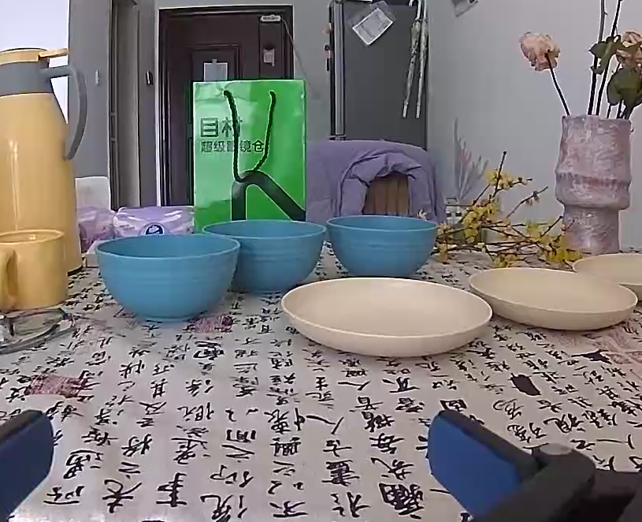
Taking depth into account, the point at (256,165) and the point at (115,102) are 140.5in apart.
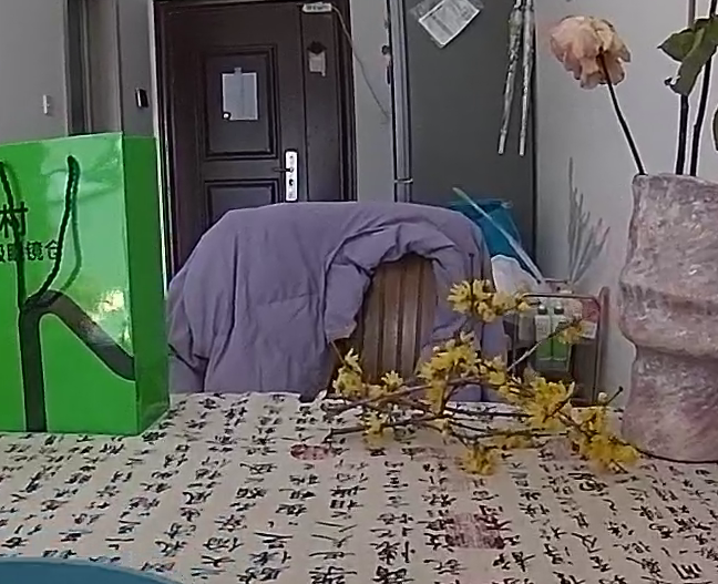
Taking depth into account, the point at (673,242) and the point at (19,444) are 22.9in apart.
